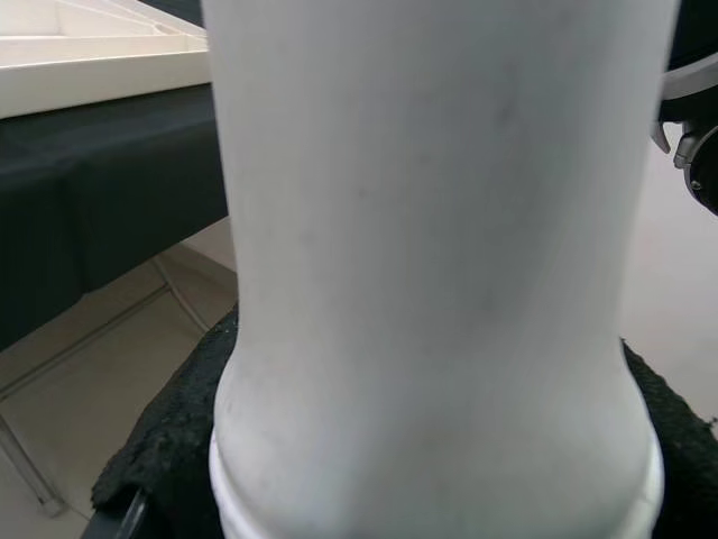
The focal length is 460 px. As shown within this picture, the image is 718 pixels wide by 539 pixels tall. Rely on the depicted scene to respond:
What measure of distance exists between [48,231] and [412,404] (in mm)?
361

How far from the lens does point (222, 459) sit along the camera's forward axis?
0.204 feet

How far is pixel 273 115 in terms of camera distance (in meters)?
0.060

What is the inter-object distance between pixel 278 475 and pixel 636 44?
72 mm

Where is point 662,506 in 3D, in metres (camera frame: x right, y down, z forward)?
(0.040, 0.031, 0.061)

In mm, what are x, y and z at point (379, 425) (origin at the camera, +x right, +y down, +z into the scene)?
(2, 21, 62)

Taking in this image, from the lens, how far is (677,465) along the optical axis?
0.060m

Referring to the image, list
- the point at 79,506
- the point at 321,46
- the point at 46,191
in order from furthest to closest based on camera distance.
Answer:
the point at 79,506
the point at 46,191
the point at 321,46

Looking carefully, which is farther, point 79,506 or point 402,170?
point 79,506

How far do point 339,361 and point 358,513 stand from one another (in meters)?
0.019

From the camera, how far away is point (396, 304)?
6.1 centimetres

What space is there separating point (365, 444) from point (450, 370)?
0.049 ft

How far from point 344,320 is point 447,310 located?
0.014 m

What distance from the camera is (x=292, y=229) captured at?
6.1 centimetres

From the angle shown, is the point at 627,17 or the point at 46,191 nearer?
the point at 627,17

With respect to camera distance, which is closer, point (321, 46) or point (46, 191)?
point (321, 46)

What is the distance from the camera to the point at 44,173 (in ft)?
1.055

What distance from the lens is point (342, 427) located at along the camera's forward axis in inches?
2.45

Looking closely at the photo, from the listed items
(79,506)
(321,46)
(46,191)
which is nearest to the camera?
(321,46)

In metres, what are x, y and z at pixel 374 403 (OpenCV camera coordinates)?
(0.002, 0.018, 0.062)

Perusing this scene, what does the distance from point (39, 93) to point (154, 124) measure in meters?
0.088

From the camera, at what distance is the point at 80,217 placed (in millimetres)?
354

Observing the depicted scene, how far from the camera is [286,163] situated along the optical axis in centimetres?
5.9
